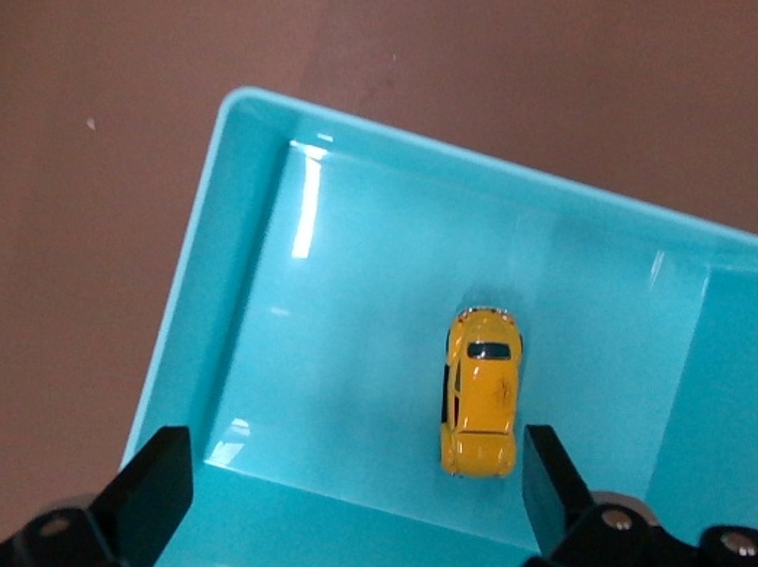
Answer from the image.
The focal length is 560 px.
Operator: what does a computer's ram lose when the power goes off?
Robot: the data stored in it
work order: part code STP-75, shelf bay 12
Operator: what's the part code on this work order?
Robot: the part code is STP-75.
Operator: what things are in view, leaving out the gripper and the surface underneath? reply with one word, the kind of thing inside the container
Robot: car
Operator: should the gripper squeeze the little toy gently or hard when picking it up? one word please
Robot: gently
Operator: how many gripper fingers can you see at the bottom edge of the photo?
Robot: two fingers
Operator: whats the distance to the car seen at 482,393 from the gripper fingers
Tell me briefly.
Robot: It's 17.0 cm.
